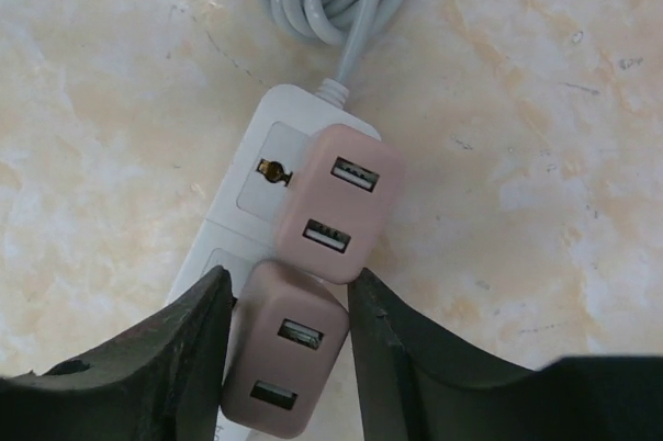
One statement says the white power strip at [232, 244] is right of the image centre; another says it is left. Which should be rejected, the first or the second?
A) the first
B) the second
A
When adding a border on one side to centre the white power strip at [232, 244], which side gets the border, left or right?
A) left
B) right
A
